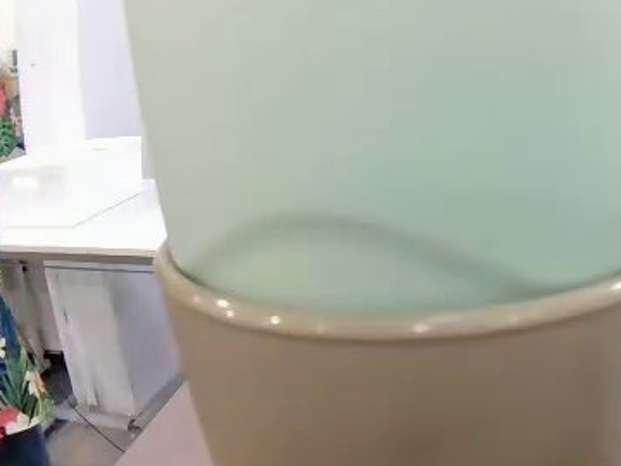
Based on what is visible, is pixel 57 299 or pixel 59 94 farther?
pixel 57 299

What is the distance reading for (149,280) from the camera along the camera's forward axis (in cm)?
235.3

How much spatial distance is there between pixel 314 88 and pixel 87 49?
196.1 cm

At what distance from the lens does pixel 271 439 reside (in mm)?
76

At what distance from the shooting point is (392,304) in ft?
0.22

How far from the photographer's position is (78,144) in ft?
5.83

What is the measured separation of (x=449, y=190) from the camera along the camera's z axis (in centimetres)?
6.3

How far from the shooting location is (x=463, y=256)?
65mm

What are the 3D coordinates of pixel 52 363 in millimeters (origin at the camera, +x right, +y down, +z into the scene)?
(-1164, 558, 2596)

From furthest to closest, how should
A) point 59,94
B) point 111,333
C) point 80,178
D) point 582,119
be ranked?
point 111,333, point 59,94, point 80,178, point 582,119

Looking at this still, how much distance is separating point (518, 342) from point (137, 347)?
2341mm

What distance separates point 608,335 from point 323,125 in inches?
1.59

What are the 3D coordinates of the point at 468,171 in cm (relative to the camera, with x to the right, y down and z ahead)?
(1.6, -0.6, 6.3)

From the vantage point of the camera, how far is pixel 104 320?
2116mm

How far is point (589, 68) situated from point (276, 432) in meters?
0.06

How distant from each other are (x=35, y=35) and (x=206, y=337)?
79.53 inches

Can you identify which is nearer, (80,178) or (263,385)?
(263,385)

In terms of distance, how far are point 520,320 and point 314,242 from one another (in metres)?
0.02

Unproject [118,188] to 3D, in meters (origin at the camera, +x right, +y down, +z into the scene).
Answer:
(-0.487, -0.114, 1.531)

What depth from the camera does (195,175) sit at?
0.241 ft

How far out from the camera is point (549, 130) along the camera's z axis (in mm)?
61

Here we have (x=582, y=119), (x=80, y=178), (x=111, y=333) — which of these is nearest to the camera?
(x=582, y=119)

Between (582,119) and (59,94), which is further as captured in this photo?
(59,94)
